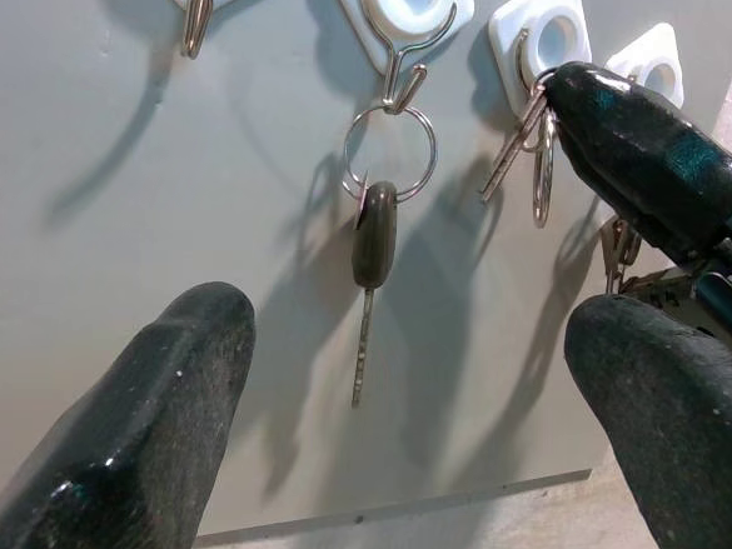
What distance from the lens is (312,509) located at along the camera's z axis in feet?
0.677

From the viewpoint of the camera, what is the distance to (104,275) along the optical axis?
5.71 inches

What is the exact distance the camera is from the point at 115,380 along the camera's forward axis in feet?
0.212

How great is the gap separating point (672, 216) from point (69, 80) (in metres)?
0.179

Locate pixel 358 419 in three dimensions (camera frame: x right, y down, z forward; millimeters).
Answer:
(-3, 58, 202)

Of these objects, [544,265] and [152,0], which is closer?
[152,0]

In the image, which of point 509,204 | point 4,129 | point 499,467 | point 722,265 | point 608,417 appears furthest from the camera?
point 499,467

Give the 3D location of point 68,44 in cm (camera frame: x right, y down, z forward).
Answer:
(-7.4, -5.8, 12.6)

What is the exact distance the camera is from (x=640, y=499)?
0.079m

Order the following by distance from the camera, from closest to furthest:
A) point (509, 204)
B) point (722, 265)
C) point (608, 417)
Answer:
point (608, 417) < point (722, 265) < point (509, 204)

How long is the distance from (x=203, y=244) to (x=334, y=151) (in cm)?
5.1

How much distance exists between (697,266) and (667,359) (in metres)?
0.110

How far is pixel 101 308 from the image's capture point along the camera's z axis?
0.147 meters

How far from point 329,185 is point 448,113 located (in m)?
0.051

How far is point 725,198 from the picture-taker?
0.152 metres

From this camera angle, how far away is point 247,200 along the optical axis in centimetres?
15.7

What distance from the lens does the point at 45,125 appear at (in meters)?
0.129

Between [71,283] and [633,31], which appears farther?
[633,31]

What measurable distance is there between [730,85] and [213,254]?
256 millimetres

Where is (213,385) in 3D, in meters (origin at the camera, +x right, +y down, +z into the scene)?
(-0.024, 0.017, 0.078)

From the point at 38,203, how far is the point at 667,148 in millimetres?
183

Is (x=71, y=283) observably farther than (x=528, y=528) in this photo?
No

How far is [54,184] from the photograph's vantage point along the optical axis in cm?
13.4
